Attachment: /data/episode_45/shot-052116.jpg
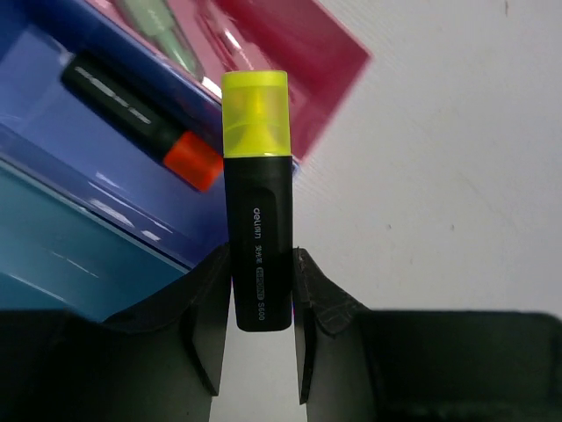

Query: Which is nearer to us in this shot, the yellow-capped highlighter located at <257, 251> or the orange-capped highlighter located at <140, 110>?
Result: The yellow-capped highlighter.
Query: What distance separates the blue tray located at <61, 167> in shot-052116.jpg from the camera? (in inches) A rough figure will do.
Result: Roughly 8 inches.
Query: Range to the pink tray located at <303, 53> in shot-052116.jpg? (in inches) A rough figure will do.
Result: Roughly 9 inches.
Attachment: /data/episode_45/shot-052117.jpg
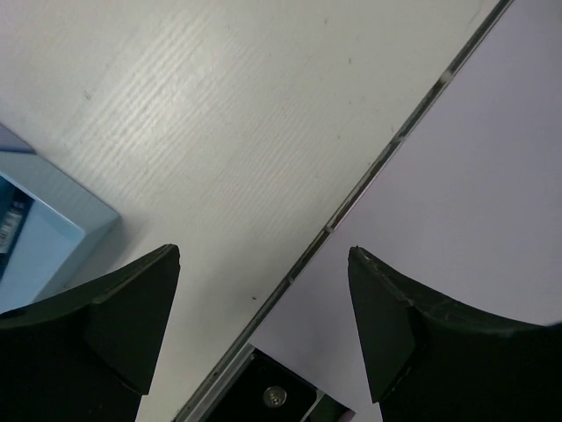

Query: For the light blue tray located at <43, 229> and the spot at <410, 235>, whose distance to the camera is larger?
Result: The spot at <410, 235>.
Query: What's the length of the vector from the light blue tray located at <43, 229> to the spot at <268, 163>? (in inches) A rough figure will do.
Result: Roughly 7 inches.
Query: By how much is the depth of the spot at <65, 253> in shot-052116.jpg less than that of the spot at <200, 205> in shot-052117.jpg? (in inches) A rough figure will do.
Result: 2 inches.
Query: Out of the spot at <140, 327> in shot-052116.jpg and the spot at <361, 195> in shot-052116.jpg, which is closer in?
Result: The spot at <140, 327> in shot-052116.jpg.
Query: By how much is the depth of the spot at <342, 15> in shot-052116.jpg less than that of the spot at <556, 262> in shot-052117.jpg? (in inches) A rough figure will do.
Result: 3 inches.
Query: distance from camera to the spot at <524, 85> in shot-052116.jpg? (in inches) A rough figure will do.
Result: Roughly 13 inches.
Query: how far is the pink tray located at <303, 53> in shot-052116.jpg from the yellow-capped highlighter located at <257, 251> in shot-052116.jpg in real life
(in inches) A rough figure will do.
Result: Roughly 6 inches.
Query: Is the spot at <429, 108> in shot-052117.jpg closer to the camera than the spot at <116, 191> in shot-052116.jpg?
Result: Nope.
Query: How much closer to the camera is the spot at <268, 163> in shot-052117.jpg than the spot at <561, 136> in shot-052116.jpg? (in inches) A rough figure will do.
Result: 3 inches.
